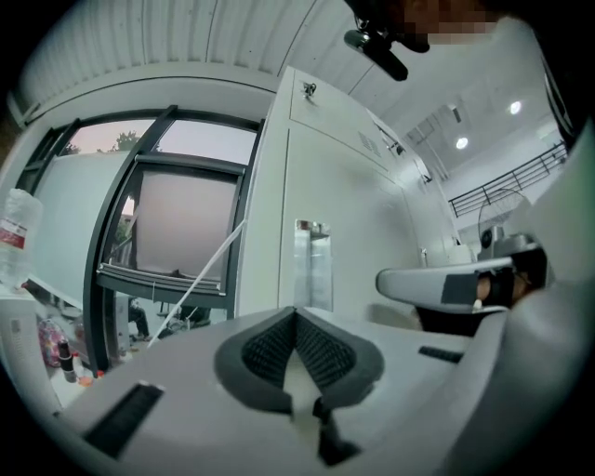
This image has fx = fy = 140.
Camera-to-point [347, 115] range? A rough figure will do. The distance between the lens and point [347, 115] is 292 mm.
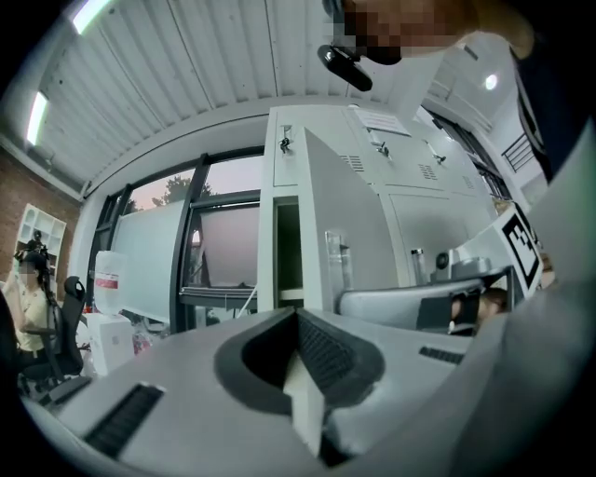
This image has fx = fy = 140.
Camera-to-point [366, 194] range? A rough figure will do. The distance between the lens and point [366, 194] is 242 mm.
